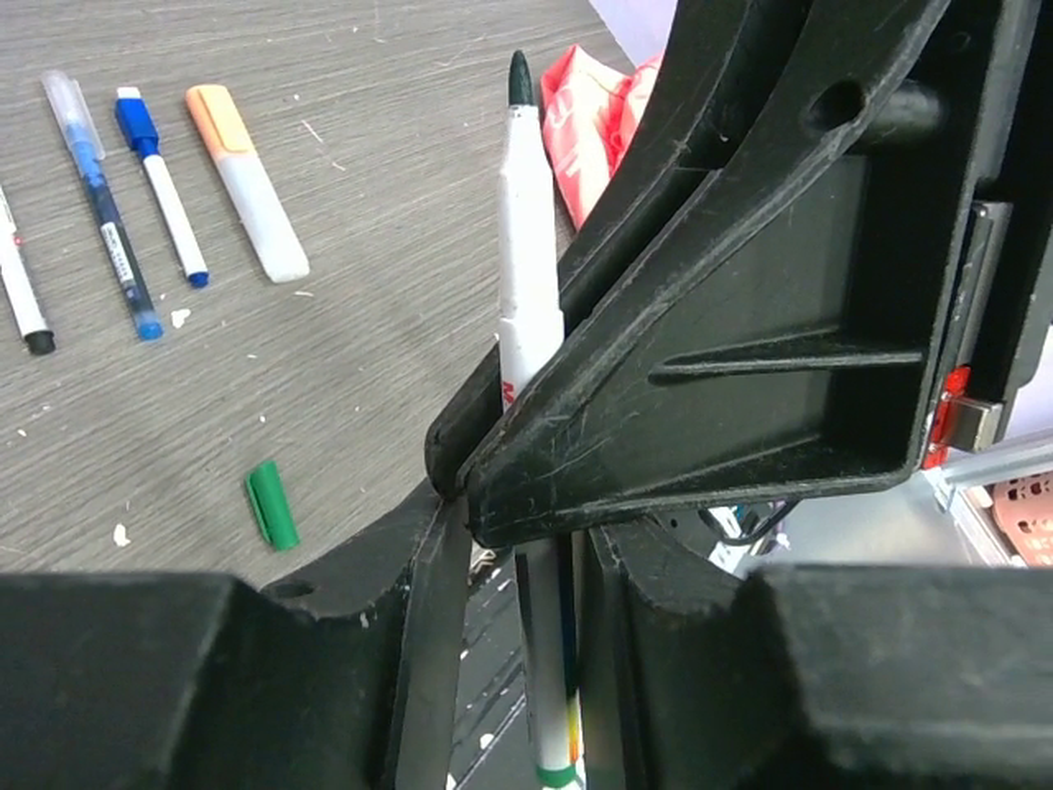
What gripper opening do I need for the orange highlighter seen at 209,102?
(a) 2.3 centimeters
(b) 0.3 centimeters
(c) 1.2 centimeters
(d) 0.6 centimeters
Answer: a
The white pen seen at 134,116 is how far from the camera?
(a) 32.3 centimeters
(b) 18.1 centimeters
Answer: a
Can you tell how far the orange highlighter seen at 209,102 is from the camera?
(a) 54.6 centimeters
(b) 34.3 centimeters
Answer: b
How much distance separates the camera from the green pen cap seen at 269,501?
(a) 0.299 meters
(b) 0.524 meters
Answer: a
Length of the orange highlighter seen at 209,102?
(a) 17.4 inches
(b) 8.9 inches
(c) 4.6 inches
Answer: c
